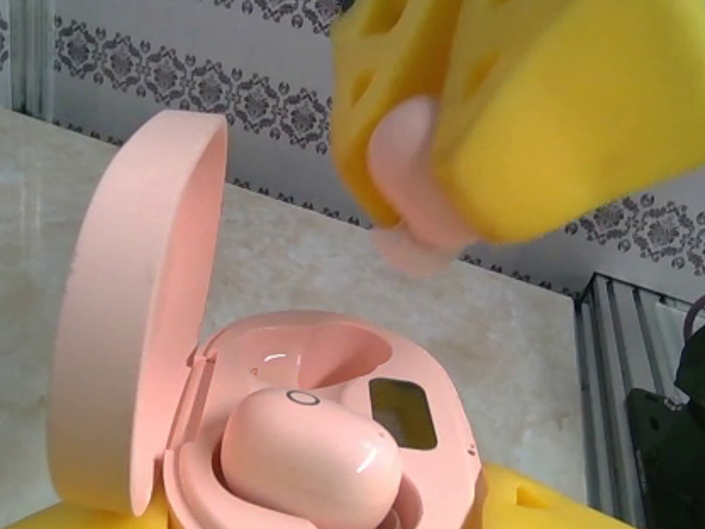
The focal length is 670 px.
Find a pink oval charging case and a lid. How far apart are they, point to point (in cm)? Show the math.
Pink oval charging case: pixel (116, 360), depth ≈ 6.2 cm
Lid: pixel (131, 317), depth ≈ 6.1 cm
Difference across the image ≈ 0.4 cm
Depth difference = 6.2 - 6.1 = 0.1 cm
Total distance = sqrt(difference across the image^2 + depth difference^2) = sqrt(0.4^2 + 0.1^2) = 0.4 cm
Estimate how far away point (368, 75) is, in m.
0.10
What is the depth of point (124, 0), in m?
0.78
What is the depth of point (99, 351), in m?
0.06
